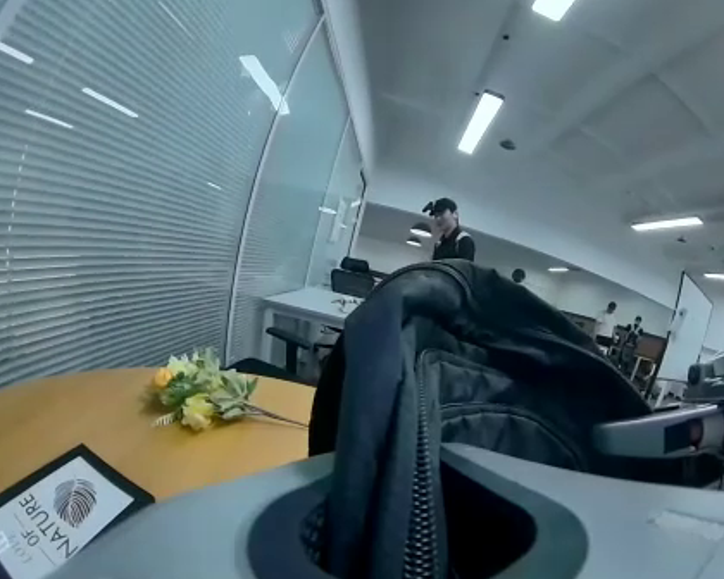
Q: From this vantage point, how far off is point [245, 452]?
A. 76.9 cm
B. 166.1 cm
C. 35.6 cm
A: C
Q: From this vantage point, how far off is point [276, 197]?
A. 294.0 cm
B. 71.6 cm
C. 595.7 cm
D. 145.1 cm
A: D
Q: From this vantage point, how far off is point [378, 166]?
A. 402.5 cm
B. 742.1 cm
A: A
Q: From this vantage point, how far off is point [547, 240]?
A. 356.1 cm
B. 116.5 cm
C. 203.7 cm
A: A
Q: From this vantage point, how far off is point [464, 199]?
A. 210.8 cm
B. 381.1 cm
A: B
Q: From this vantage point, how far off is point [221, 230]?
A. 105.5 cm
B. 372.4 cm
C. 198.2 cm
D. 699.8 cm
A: A
